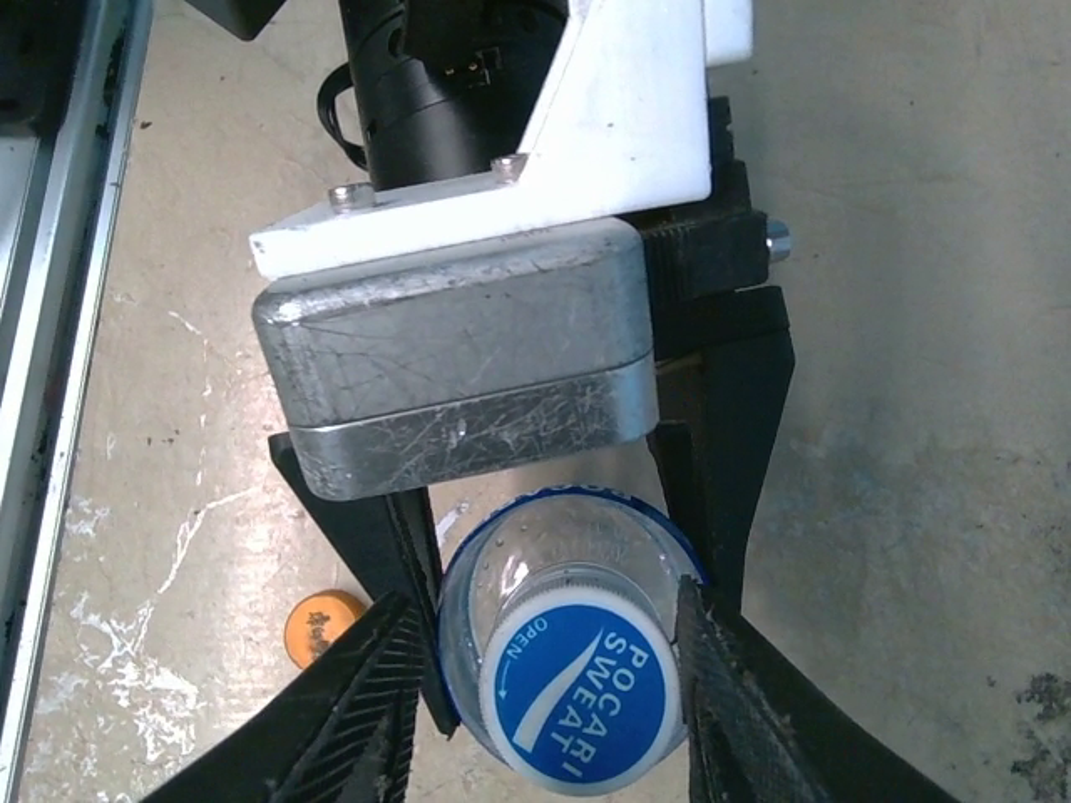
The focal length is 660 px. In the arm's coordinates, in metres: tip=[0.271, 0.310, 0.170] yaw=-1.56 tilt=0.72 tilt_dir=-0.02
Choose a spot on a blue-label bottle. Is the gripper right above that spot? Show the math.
Blue-label bottle: pixel (504, 577)
Going straight down, the gripper lands at: (545, 619)
Gap right in the image ~ -0.008 m
Gap up in the image ~ 0.005 m
Image right, in the arm's axes = (cos(yaw), sin(yaw)) = (cos(-1.56), sin(-1.56)) = (0.011, -1.000)
Image up, in the arm's axes = (-sin(yaw), cos(yaw)) = (1.000, 0.011)
Move = gap right * image right + gap up * image up = -0.008 * (0.011, -1.000) + 0.005 * (1.000, 0.011) = (0.005, 0.008) m
Target = tip + move = (0.271, 0.310) + (0.005, 0.008) = (0.276, 0.318) m
Length of the move = sqrt(0.005**2 + 0.008**2) = 0.009 m
Lined up (within 0.02 m)? 0.009 < 0.02, so yes
